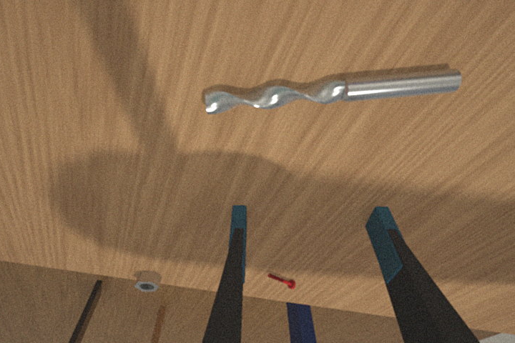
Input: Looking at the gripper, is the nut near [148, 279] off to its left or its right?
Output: Left.
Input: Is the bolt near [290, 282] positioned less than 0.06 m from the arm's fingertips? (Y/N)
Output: N.
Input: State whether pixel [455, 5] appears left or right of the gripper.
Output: Right.
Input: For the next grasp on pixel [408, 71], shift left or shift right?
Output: Right.
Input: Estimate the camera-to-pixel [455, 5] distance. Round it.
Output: 0.09 m.
